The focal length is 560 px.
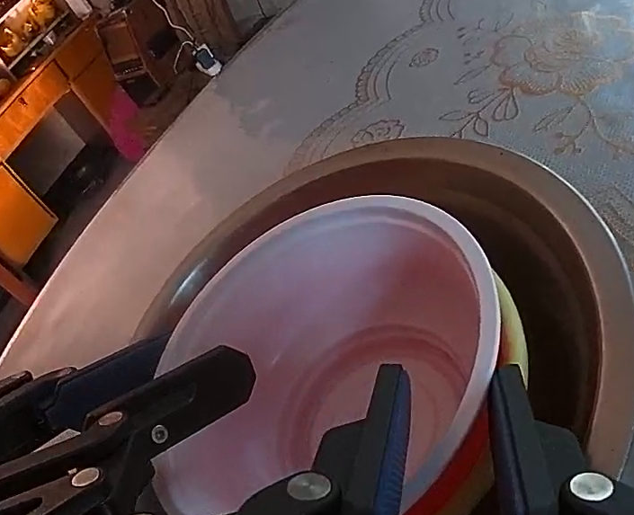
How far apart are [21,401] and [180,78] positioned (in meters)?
2.03

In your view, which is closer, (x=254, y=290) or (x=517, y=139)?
(x=254, y=290)

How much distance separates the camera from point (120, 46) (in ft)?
7.23

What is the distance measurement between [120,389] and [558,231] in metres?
0.15

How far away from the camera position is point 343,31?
16.86 inches

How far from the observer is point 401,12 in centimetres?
39.8

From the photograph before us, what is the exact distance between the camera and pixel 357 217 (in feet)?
0.57

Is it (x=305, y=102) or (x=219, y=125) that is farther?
(x=219, y=125)

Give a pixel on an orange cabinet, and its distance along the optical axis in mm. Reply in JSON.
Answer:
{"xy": [18, 136], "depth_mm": 2361}

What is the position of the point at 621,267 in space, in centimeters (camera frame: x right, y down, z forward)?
(7.2, 0.3, 11.7)

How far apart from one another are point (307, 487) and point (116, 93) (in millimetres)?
2739

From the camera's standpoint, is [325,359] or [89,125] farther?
[89,125]

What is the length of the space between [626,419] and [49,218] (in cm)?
283.4

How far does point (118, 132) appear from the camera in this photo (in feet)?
8.44

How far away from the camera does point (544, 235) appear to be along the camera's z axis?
144 mm

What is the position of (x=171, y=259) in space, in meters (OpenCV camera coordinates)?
(-0.091, 0.002, 0.335)

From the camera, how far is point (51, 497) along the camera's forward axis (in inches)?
3.86

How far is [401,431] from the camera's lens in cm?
10.2
